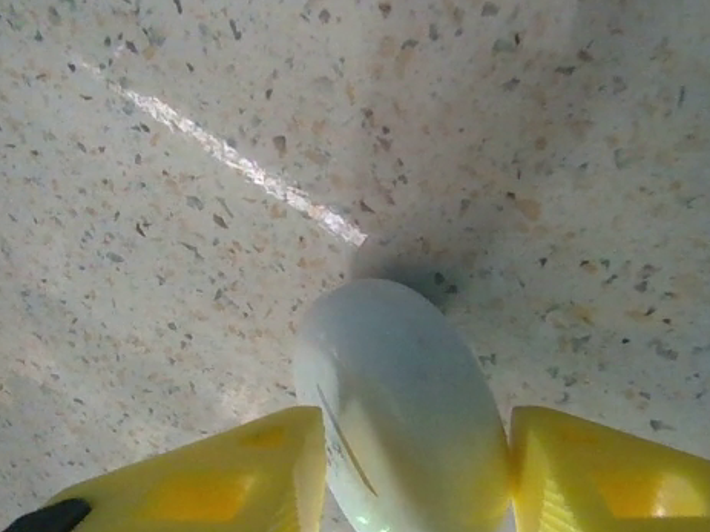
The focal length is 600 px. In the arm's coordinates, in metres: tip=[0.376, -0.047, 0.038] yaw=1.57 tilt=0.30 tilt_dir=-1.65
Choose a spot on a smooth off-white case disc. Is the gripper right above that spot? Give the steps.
Smooth off-white case disc: at (402, 437)
Going straight down, the gripper lands at: (416, 434)
Gap right in the picture ≈ 0.000 m
Gap up in the picture ≈ 0.004 m
Picture right, in the arm's axes = (cos(yaw), sin(yaw)) = (cos(1.57), sin(1.57)) = (0.001, 1.000)
Picture up, in the arm's axes = (-sin(yaw), cos(yaw)) = (-1.000, 0.001)
Move = gap right · picture right + gap up · picture up = 0.000 · (0.001, 1.000) + 0.004 · (-1.000, 0.001) = (-0.004, 0.000) m
New position = tip + move = (0.376, -0.047) + (-0.004, 0.000) = (0.372, -0.047) m
Length of the move = √((-0.004)² + 0.000²) = 0.004 m
Lined up (within 0.02 m)? 0.004 < 0.02, so yes
